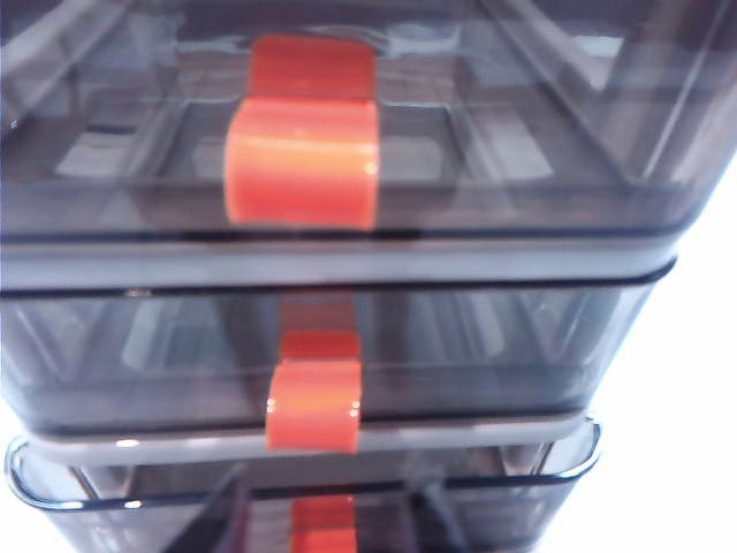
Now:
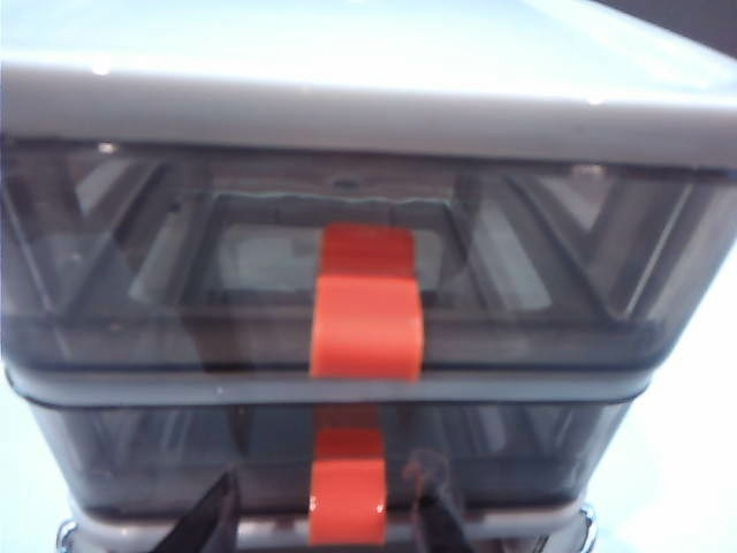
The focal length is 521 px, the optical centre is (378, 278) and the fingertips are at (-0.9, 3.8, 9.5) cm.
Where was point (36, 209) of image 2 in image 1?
out of view
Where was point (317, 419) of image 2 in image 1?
[285, 321]
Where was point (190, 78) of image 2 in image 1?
out of view
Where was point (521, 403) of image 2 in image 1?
[515, 285]
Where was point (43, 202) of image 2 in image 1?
out of view
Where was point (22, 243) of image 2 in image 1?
out of view
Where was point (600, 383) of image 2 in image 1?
[614, 255]
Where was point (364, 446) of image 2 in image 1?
[338, 348]
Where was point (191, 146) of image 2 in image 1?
out of view
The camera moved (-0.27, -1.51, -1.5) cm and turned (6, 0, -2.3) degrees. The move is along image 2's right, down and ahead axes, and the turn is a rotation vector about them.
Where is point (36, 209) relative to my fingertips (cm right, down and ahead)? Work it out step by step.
In image 1: out of view, so can't triangulate
Depth ~ 8.5 cm
Right of the camera = (x - centre x) * depth / focal length = (36 - 378) * 8.5 / 521 = -5.6 cm
Down from the camera = (y - centre y) * depth / focal length = (209 - 278) * 8.5 / 521 = -1.1 cm
From the fingertips = (right, down, depth) - fingertips = (-5.6, -1.1, 8.5) - (-0.9, 3.8, 9.5) = (-4.7, -4.9, -1.0) cm
Would the fingertips close on that exact spot? no
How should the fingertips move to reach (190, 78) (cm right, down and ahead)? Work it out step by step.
In image 1: out of view, so can't triangulate
Depth ~ 7.6 cm
Right of the camera = (x - centre x) * depth / focal length = (190 - 378) * 7.6 / 521 = -2.7 cm
Down from the camera = (y - centre y) * depth / focal length = (78 - 278) * 7.6 / 521 = -2.9 cm
From the fingertips = (right, down, depth) - fingertips = (-2.7, -2.9, 7.6) - (-0.9, 3.8, 9.5) = (-1.8, -6.7, -1.9) cm
Would the fingertips close on that exact spot? no
